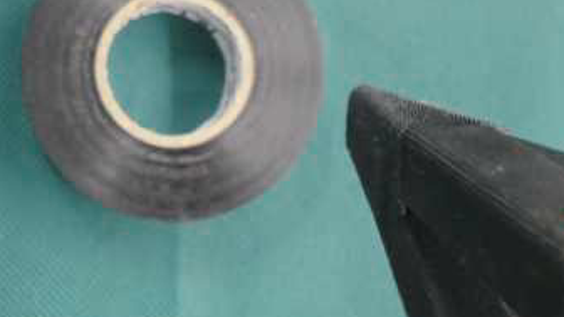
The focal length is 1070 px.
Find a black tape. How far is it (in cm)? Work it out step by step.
Pixel: (131, 175)
Opposite edges: (24, 69), (321, 69)
Span in the image = 321 - 24 = 297 px
Actual span: about 6.9 cm
Depth = focal length * actual span / span in the image = 1070 * 6.9 / 297 = 24.9 cm
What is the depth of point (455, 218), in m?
0.122
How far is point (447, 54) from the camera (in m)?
0.275
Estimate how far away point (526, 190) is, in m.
0.110
